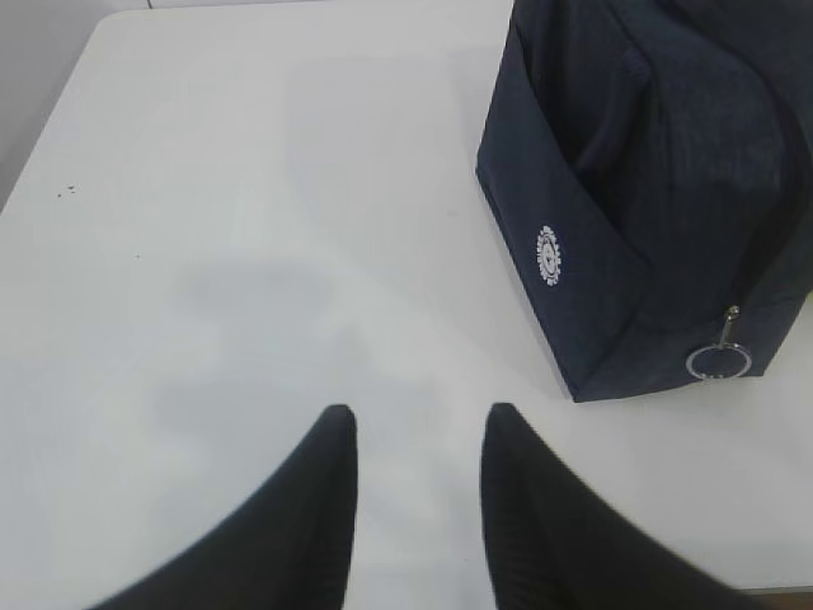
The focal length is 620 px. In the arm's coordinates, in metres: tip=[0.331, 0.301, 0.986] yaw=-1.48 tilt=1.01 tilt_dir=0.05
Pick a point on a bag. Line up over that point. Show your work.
Bag: pixel (661, 191)
Going straight down, the gripper lands: below the picture
Gap right in the picture ≈ 0.098 m
Gap up in the picture ≈ 0.132 m
Picture right, in the arm's axes = (cos(yaw), sin(yaw)) = (cos(-1.48), sin(-1.48)) = (0.091, -0.996)
Picture up, in the arm's axes = (-sin(yaw), cos(yaw)) = (0.996, 0.091)
Move = gap right × picture right + gap up × picture up = 0.098 × (0.091, -0.996) + 0.132 × (0.996, 0.091) = (0.140, -0.086) m
Goal = tip + move = (0.331, 0.301) + (0.140, -0.086) = (0.471, 0.215) m
Distance to move = √(0.140² + (-0.086)²) = 0.164 m
Lined up before moving (within 0.02 m)? 0.164 ≥ 0.02, so no
